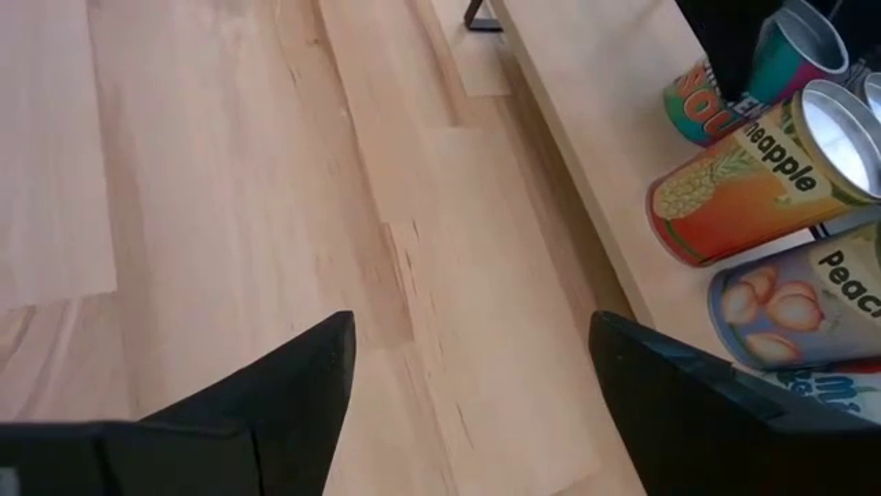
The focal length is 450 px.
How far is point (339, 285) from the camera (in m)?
0.254
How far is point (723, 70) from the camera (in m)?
0.277
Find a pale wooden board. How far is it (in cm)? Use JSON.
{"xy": [57, 250], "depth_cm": 21.4}
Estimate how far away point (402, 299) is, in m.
0.264
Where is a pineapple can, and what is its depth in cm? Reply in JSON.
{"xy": [788, 174], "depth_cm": 21.7}
